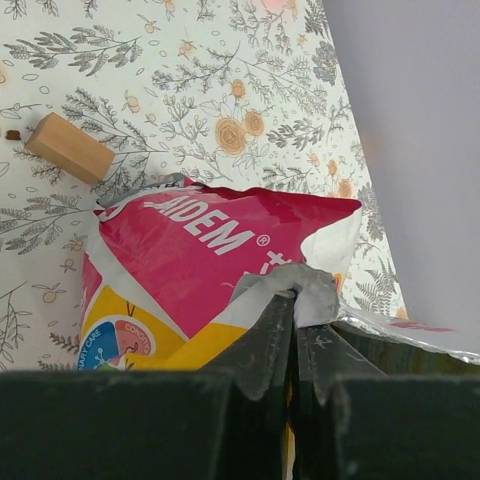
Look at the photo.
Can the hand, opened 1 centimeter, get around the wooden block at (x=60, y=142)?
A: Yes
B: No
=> B
